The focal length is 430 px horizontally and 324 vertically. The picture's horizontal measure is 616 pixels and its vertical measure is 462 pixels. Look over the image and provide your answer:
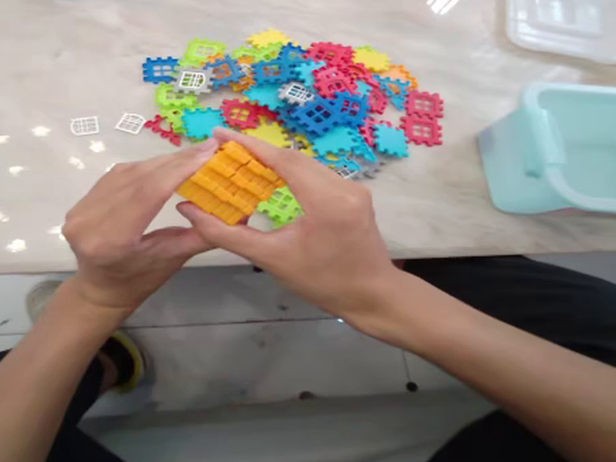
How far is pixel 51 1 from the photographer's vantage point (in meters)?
0.478

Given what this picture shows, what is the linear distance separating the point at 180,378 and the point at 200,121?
654 millimetres

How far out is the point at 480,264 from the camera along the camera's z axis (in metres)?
0.582

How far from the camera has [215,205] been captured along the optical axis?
249mm

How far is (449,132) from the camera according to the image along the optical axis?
581 mm

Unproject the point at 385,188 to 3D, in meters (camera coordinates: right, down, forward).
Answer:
(0.089, -0.069, 0.543)

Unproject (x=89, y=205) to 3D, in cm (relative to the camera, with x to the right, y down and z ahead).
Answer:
(-13.1, -1.7, 25.0)

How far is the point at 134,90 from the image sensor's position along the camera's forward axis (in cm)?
48.4

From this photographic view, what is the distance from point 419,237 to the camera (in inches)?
21.32

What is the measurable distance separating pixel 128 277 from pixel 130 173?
8.2 centimetres

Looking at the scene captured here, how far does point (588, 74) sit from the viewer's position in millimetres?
672

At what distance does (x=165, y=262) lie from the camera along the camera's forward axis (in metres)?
0.277

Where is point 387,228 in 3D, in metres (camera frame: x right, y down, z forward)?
(0.086, -0.008, 0.535)

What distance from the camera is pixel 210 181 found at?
241mm
